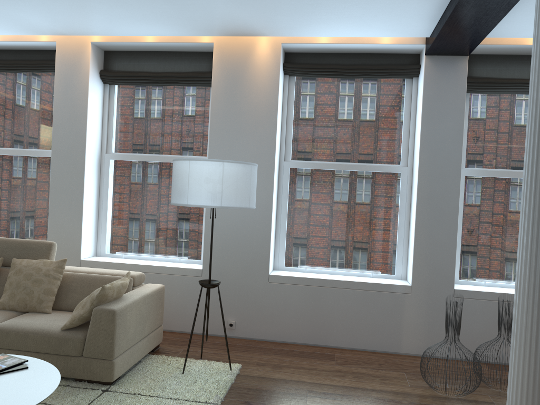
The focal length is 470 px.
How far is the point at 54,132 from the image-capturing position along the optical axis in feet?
16.5

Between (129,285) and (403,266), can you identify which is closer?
(129,285)

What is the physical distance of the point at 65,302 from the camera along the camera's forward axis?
13.2ft

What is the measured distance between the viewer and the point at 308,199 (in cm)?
499

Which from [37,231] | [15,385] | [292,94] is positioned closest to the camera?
[15,385]

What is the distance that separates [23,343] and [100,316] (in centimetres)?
65

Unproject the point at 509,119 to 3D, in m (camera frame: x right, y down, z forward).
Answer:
(2.42, -0.84, 4.73)

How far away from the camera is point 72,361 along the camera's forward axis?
3.45 m

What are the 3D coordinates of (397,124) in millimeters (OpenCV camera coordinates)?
(1330, -818, 4885)

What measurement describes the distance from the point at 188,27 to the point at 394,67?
6.77ft

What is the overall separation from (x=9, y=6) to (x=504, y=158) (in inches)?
191

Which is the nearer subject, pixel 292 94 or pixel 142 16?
pixel 142 16

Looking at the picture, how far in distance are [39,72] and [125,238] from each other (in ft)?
7.09

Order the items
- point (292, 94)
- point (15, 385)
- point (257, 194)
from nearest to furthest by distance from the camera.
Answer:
point (15, 385), point (257, 194), point (292, 94)

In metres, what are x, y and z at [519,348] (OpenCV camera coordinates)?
(1.15, 0.68, 2.17)

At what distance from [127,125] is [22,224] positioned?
172 centimetres

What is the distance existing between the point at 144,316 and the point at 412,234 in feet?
8.63

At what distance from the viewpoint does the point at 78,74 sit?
16.4ft

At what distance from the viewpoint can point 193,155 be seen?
521 centimetres

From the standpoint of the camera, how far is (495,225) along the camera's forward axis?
4722 millimetres

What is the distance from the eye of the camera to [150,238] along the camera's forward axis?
525cm

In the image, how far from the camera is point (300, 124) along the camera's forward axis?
503cm

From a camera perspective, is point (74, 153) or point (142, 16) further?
point (74, 153)
